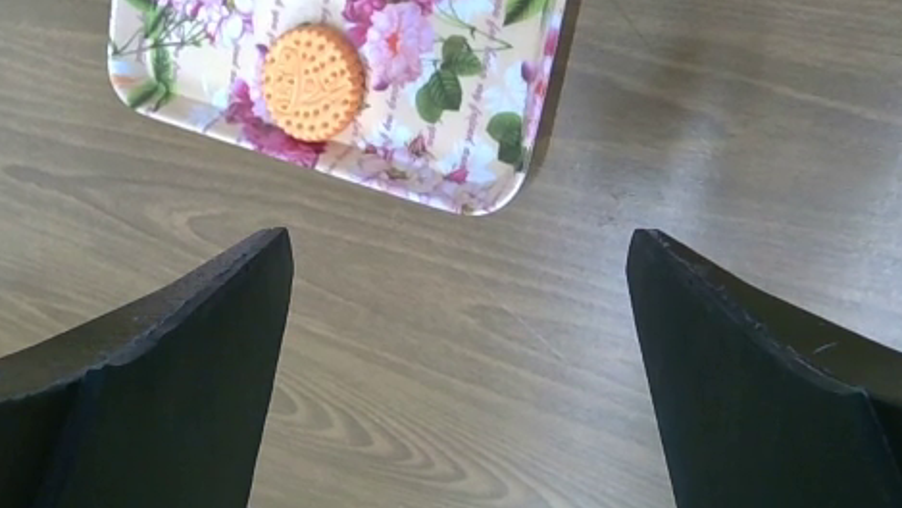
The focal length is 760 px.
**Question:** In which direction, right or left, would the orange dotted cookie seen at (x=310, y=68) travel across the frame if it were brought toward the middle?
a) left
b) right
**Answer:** b

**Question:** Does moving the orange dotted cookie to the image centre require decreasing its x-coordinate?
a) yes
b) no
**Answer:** b

